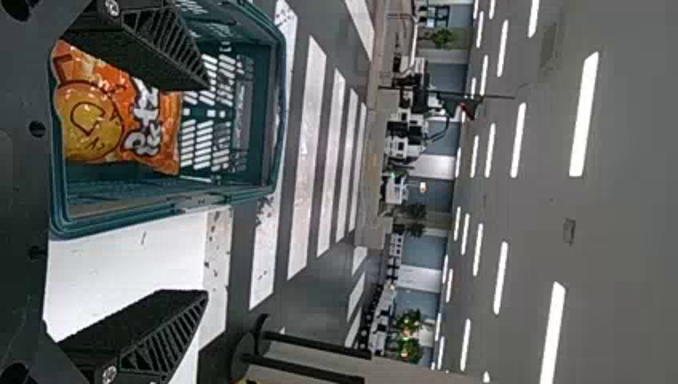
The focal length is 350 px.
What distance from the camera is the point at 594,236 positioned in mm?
3125

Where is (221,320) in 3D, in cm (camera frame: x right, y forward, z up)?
(-72.4, 212.5, -80.3)

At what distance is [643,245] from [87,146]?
3253 millimetres

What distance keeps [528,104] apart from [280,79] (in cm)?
620.2

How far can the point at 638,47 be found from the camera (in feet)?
9.24

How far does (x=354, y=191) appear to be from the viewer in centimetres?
598.4

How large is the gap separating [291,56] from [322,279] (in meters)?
2.86

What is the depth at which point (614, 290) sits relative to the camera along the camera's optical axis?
2722 millimetres

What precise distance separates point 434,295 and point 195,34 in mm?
14753

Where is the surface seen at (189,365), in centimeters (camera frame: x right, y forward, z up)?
(-25.1, 57.8, -29.5)

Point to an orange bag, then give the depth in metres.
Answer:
[120, 112], 0.312 metres

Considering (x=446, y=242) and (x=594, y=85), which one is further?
(x=446, y=242)

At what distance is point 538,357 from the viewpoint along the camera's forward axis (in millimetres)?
4024

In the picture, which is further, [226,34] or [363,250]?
[363,250]

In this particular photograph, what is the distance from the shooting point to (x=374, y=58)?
6.31m

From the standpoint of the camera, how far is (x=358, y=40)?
5035mm

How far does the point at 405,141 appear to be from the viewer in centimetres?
913.3

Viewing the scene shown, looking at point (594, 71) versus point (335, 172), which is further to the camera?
point (335, 172)
